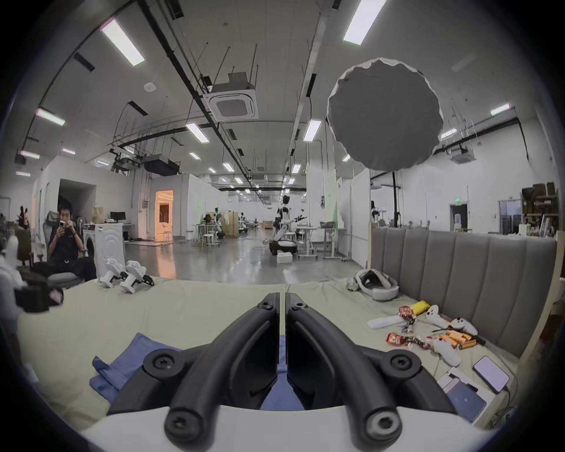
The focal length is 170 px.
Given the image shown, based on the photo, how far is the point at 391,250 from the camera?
818mm

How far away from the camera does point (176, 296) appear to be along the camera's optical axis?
728mm

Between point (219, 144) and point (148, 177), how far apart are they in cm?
367.5

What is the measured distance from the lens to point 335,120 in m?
0.973

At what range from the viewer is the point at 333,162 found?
20.046ft

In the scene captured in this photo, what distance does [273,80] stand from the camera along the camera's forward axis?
361.2 cm

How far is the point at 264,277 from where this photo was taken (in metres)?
2.615

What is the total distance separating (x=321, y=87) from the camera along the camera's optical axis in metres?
3.767

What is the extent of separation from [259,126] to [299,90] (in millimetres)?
2465

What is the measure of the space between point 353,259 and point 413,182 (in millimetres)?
6411

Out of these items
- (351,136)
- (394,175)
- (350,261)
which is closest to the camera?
(351,136)

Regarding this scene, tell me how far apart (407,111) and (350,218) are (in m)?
2.855

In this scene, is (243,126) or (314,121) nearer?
(314,121)

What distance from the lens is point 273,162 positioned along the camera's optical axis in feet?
25.677

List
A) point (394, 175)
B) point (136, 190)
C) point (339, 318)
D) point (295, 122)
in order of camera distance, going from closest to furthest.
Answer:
point (339, 318) → point (394, 175) → point (295, 122) → point (136, 190)

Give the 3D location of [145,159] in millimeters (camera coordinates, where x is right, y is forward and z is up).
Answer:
(-5424, 4851, 2654)

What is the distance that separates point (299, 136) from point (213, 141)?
362.0cm

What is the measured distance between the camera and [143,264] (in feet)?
9.414

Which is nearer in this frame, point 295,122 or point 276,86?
point 276,86

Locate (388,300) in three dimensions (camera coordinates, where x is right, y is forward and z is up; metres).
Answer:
(0.516, 0.659, -0.361)

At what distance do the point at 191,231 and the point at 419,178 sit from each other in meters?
10.478

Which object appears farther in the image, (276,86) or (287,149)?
(287,149)

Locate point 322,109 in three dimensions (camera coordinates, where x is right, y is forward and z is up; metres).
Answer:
(1.388, 4.825, 4.102)
